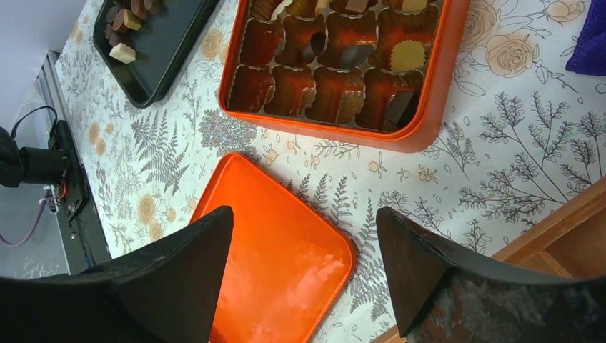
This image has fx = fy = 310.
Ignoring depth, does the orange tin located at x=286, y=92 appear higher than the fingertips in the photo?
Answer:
Yes.
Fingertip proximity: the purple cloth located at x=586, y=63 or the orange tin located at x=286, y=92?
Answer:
The orange tin.
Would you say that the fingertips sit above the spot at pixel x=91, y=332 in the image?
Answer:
Yes.
